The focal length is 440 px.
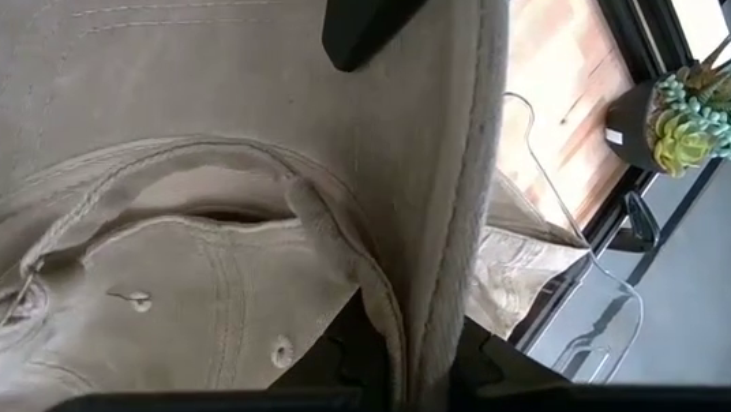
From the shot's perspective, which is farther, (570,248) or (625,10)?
(625,10)

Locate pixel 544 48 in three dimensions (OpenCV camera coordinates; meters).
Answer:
(0.176, -0.155, 0.444)

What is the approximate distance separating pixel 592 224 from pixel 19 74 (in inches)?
20.19

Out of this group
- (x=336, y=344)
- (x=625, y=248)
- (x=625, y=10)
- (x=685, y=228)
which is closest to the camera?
(x=336, y=344)

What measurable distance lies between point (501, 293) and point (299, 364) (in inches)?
14.66

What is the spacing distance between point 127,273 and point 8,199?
0.187 ft

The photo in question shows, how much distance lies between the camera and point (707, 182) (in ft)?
7.16

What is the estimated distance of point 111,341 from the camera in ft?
0.61

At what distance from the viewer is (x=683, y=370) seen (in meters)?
2.24

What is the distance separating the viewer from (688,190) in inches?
83.26

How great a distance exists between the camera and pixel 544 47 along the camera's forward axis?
444 millimetres

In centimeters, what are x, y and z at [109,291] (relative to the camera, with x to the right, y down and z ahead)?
(-10.7, 3.6, 18.1)

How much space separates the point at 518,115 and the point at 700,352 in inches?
101.77

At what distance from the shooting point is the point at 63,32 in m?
0.18

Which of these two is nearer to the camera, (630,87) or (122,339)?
(122,339)

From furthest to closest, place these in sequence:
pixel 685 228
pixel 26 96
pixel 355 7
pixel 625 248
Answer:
pixel 685 228
pixel 625 248
pixel 26 96
pixel 355 7

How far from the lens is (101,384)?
190 millimetres

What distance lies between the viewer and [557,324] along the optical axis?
447 millimetres

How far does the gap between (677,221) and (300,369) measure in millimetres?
2513

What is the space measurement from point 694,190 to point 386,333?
2598 millimetres

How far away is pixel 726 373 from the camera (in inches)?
95.75

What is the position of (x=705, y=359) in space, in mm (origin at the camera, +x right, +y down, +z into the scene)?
(1788, 809, 2325)

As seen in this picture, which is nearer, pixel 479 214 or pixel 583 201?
pixel 479 214
